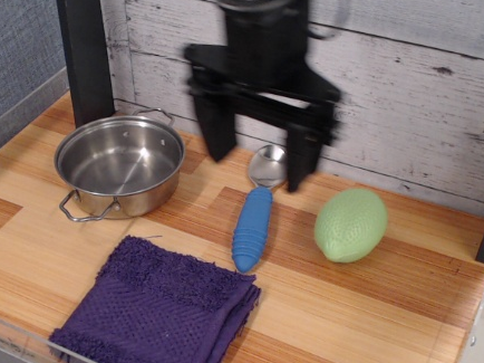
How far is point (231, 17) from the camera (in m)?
0.351
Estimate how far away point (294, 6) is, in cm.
35.6
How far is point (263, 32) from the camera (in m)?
0.344
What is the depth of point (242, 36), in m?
0.354
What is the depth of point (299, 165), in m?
0.384
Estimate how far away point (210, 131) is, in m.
0.412
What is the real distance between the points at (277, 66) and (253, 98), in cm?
3.0
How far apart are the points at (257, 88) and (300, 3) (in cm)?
4.9
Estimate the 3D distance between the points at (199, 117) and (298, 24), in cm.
8.1
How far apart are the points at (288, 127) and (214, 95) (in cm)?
5.6
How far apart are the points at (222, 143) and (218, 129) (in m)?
0.013
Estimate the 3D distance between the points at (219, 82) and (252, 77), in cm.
4.3
